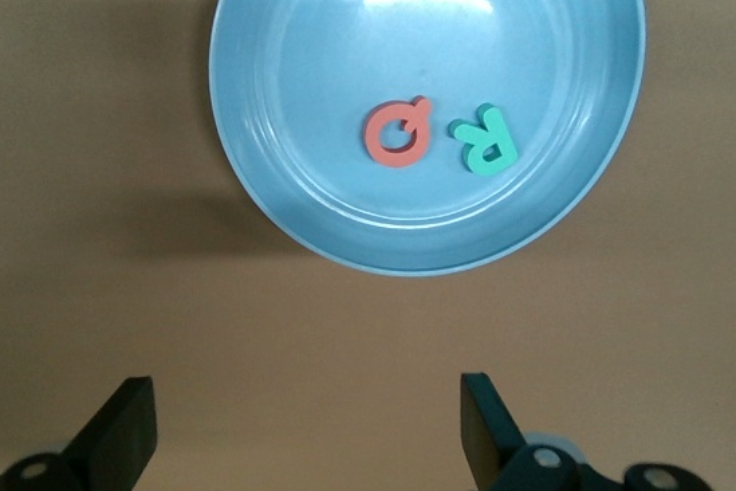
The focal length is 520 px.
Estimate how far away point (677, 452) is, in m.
0.36
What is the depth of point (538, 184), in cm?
26.6
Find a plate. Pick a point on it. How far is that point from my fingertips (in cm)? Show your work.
Where the fingertips would meet: pixel (309, 381), depth ≈ 16.4 cm
Plate: pixel (315, 71), depth ≈ 24.4 cm
Forward = object depth - fingertip depth = 24.4 - 16.4 = 8.0 cm
Right of the fingertips ≈ -0.2 cm
Down from the fingertips ≈ -11.6 cm
Distance = √(forward² + right² + down²) = √(8.0² + (-0.2)² + (-11.6)²) = 14.1 cm
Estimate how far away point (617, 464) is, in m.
0.36
